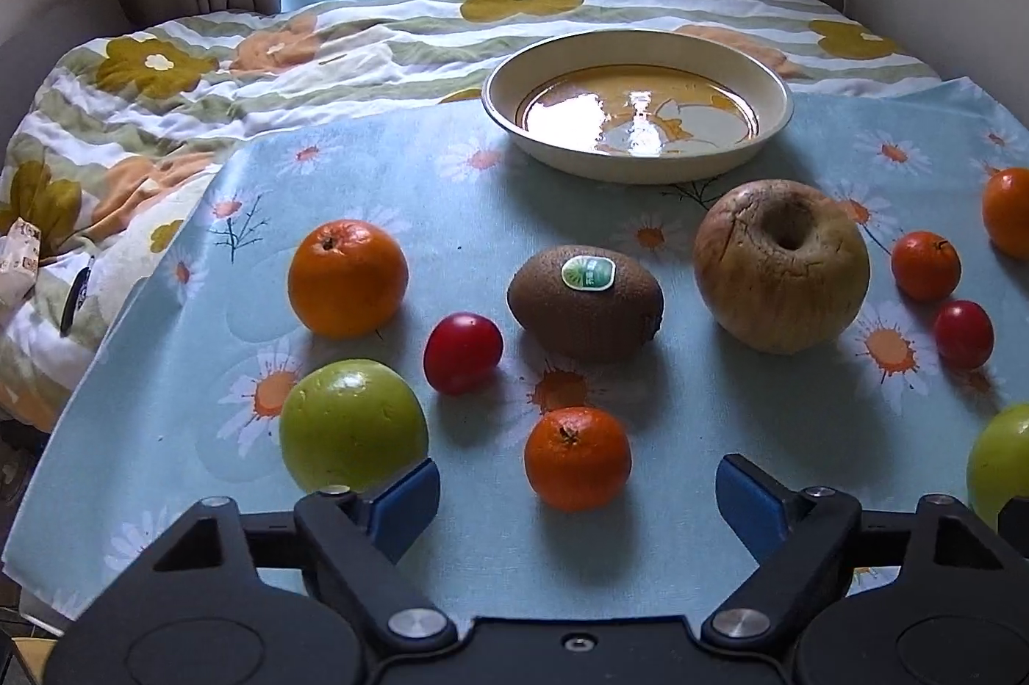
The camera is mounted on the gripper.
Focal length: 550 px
(1) Suppose a straight sweep across the picture passes the green apple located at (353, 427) and then the small orange located at (578, 460). Does it end on the right or left side?
[A] left [B] right
Solution: [B]
(2) If someone accidentally deleted half the image and the green apple vanished, which half went, left or right?
[A] right [B] left
Solution: [B]
